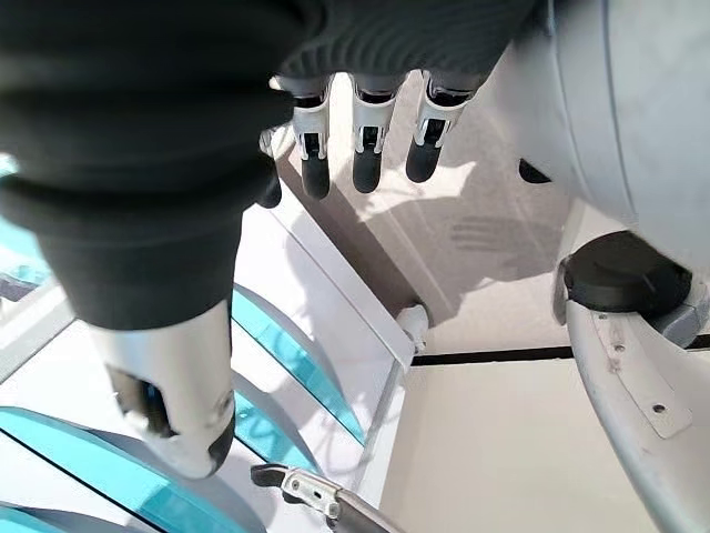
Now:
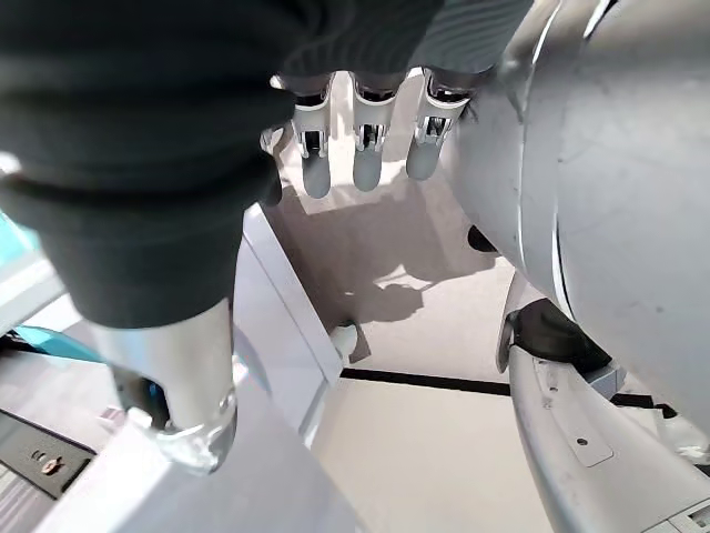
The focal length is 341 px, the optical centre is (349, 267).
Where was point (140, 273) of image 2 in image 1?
on the gripper
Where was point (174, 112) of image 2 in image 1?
on the gripper
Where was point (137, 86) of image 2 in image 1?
on the gripper
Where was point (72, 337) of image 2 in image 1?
hidden
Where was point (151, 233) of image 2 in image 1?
on the gripper
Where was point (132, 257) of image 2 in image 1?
on the gripper
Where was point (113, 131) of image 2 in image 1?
on the gripper
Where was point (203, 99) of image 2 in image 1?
on the gripper
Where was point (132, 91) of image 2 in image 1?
on the gripper
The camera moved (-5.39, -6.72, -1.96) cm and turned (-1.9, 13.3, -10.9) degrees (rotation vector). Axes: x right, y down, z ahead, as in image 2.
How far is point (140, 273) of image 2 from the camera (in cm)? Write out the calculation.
Match in image 1: it moves with the camera, so can't triangulate
Depth ≈ 5.2 cm
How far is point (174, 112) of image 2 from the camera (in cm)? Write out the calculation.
Match in image 1: it moves with the camera, so can't triangulate
Depth ≈ 4.3 cm
